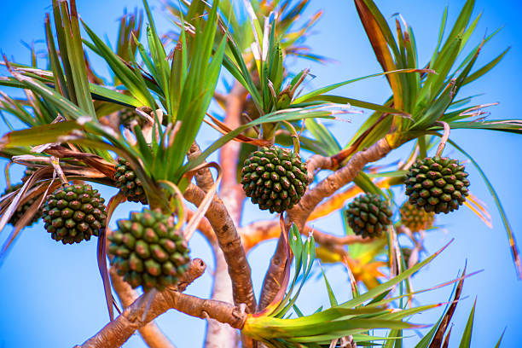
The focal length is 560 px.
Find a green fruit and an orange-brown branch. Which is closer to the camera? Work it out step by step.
Green fruit: at (148, 250), depth ~ 105.9 cm
Orange-brown branch: at (311, 205), depth ~ 176.0 cm
Comparison: 105.9 < 176.0
Closer to the camera: green fruit
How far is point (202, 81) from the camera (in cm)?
127.0
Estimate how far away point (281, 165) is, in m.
1.41
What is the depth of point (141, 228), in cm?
106.2
